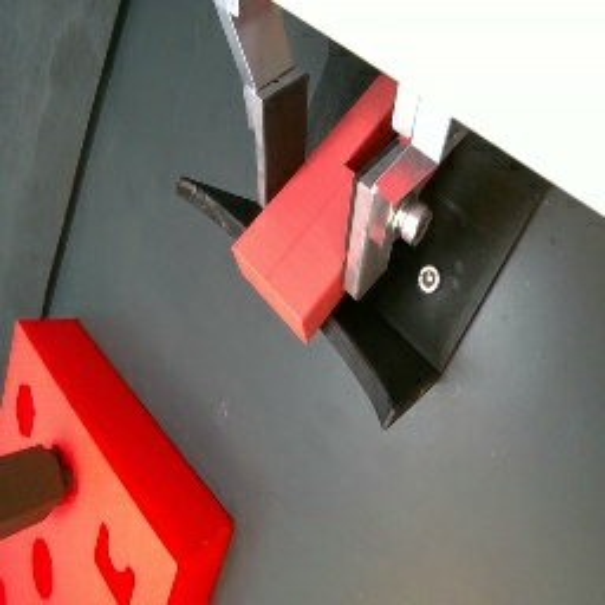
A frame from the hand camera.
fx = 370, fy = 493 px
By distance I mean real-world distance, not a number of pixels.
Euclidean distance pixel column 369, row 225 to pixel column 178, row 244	19.6 cm
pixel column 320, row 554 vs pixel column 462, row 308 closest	Pixel column 462, row 308
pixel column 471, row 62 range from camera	6.5 cm
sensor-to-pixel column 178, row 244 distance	27.8 cm
